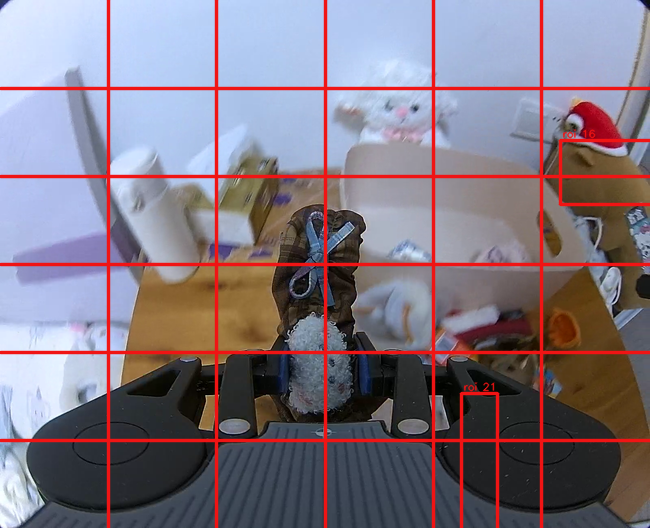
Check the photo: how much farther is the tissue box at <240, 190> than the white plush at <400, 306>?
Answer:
0.130 meters
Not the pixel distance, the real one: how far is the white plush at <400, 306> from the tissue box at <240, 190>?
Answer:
0.263 meters
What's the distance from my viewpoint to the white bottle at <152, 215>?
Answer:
0.290 meters
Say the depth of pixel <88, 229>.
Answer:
0.427 meters
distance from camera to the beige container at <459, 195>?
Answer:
0.426 meters
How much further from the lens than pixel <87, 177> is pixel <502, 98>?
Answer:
0.068 meters
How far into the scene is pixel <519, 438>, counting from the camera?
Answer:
0.049 meters
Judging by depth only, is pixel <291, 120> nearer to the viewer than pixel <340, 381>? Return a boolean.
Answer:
False
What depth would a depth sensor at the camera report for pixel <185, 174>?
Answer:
0.505 meters
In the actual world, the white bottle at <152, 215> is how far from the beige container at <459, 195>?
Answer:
0.421 meters
